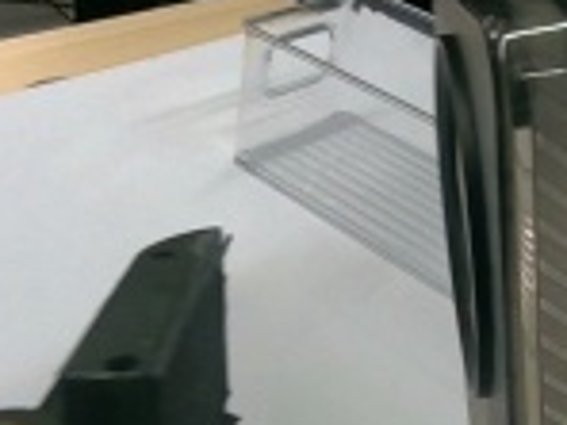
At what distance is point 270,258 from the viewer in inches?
14.12

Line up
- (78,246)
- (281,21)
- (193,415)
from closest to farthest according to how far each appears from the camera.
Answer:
1. (193,415)
2. (78,246)
3. (281,21)

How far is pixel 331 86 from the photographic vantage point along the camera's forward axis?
1.229 ft

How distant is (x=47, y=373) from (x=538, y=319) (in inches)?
9.23

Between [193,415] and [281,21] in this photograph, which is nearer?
[193,415]

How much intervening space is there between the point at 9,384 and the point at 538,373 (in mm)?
233

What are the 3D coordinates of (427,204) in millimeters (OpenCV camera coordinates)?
(68, -3, 385)

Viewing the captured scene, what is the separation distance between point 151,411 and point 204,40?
52.2 centimetres

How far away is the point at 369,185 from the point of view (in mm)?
393

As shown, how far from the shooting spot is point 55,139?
1.360 feet

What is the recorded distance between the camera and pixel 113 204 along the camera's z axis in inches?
14.77

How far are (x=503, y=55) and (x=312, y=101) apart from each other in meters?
0.307

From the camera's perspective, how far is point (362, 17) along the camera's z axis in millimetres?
420

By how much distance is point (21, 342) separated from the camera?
299mm

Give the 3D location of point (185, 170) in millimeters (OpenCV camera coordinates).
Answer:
(-46, -20, 407)

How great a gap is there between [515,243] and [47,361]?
23.9 cm

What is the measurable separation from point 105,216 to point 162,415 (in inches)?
11.91

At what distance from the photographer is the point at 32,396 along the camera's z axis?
280 mm

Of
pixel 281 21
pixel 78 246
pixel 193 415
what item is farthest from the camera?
pixel 281 21

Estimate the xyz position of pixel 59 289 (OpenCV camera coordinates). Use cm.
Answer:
(-8.5, 3.0, 32.4)

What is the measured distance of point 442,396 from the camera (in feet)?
0.996

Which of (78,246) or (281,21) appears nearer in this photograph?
(78,246)
